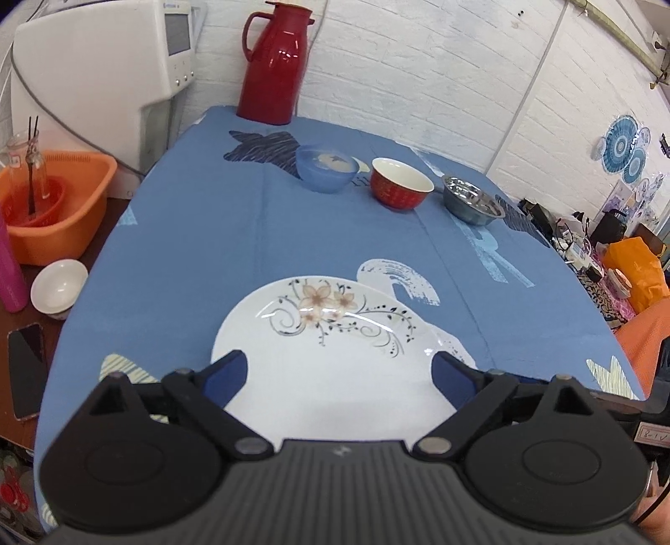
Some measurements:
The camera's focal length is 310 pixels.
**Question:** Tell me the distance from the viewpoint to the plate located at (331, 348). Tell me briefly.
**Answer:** Somewhere near 0.245 metres.

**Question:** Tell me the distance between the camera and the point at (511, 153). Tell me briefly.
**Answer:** Roughly 0.939 metres from the viewpoint.

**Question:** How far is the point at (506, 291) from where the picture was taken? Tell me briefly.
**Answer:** It's roughly 0.441 metres from the lens.

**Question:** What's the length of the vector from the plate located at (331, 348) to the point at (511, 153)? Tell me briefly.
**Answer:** It's about 1.047 metres.

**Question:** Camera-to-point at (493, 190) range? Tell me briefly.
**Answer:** Somewhere near 0.847 metres.

